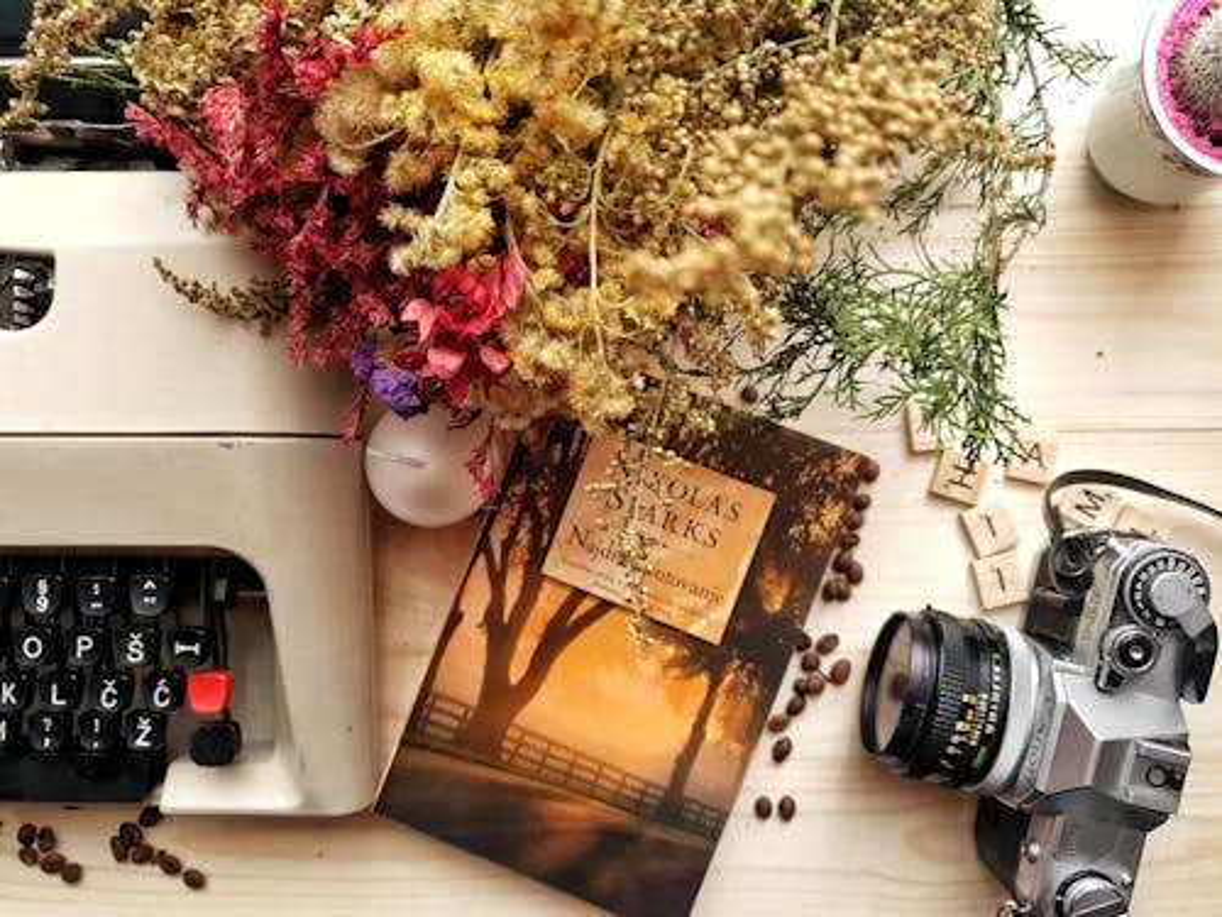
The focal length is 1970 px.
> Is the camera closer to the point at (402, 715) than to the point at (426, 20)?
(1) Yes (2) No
2
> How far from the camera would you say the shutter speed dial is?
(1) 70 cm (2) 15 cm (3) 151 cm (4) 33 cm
1
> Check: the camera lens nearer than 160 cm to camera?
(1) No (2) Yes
2
